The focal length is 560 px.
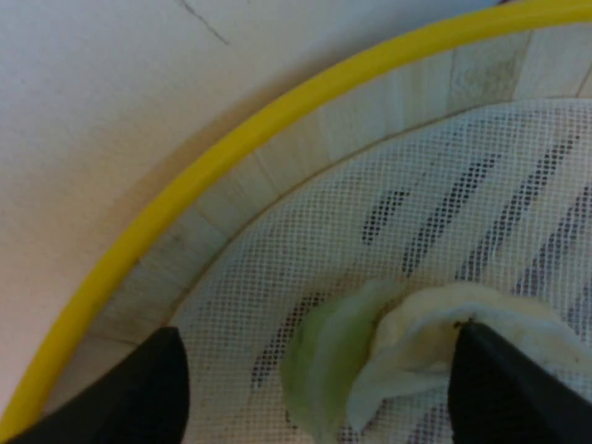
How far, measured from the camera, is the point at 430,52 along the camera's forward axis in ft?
0.401

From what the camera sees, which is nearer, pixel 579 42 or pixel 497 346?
pixel 497 346

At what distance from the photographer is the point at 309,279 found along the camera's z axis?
0.136 meters

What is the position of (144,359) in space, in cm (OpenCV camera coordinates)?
(-2.7, 2.4, 9.9)

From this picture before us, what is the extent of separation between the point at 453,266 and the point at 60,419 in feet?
0.310

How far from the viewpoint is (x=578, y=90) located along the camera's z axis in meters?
0.141

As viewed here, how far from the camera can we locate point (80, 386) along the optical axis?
11.2 cm

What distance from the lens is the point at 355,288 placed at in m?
0.136

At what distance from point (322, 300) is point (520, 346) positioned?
46 mm

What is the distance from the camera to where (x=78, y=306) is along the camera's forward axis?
0.365ft

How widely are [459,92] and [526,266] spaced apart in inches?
1.81

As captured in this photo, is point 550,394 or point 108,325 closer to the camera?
point 550,394

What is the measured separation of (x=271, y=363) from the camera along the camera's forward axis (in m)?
0.132

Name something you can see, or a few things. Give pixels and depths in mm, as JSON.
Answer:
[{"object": "green dumpling", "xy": [322, 364], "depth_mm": 126}, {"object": "white dumpling", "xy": [520, 322], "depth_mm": 126}]

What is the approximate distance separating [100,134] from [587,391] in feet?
0.396

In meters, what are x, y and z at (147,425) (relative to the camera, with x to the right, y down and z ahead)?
(-0.025, 0.034, 0.093)

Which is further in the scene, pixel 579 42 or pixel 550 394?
pixel 579 42

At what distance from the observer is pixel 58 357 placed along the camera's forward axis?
108mm
